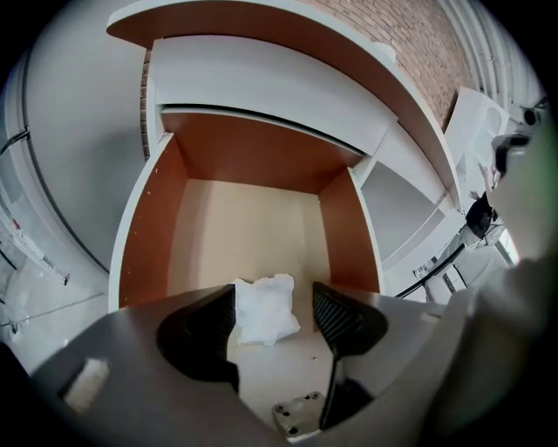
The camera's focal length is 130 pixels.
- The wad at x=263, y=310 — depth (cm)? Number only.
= 16.4
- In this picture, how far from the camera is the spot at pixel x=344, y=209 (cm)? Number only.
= 21.4
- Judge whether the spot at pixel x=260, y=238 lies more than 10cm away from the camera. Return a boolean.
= true
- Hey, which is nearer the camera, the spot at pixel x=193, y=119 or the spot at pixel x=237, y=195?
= spot at pixel x=193, y=119
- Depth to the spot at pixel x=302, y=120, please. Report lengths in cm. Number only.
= 13.7
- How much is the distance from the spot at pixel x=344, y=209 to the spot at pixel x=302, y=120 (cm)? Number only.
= 15.6
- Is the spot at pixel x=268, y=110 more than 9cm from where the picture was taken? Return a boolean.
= true
